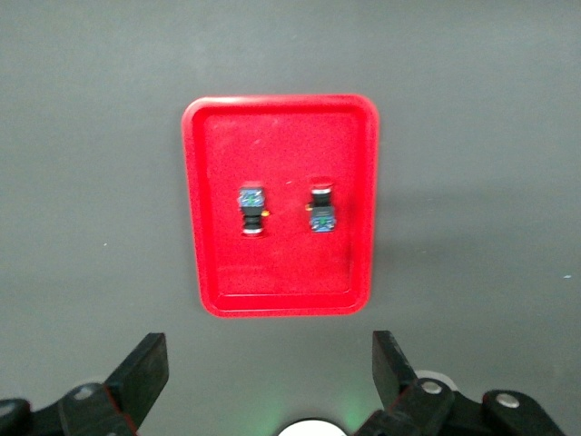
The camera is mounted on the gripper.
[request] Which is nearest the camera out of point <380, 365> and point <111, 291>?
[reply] point <380, 365>
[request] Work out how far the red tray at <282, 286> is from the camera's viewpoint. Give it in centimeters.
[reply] approx. 58.0 cm
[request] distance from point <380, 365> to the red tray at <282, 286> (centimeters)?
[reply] approx. 45.0 cm
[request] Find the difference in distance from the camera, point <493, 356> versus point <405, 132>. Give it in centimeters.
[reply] approx. 12.1 cm
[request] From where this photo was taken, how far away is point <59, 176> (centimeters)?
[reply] approx. 51.9 cm
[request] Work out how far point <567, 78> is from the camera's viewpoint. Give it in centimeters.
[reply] approx. 49.2 cm
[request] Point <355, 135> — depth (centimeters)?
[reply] approx. 50.7 cm
